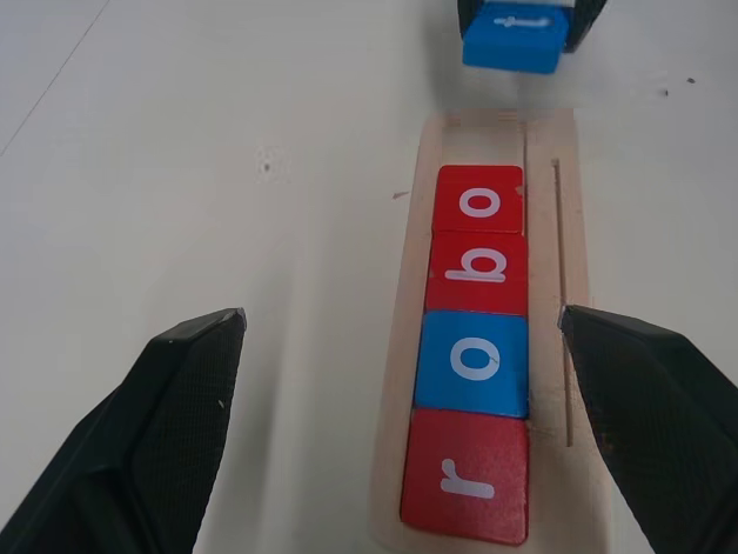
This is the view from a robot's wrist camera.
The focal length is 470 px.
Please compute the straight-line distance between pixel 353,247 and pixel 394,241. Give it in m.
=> 0.016 m
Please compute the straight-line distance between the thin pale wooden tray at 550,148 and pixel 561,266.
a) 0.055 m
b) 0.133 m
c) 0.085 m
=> a)
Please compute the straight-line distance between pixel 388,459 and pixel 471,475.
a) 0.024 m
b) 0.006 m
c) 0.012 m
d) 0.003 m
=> a)
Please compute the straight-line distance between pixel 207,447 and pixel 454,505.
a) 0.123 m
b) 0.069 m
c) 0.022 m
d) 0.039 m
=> b)
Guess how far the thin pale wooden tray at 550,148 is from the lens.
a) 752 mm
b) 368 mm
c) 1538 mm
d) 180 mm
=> d)
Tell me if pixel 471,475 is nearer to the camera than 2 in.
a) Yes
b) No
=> b)
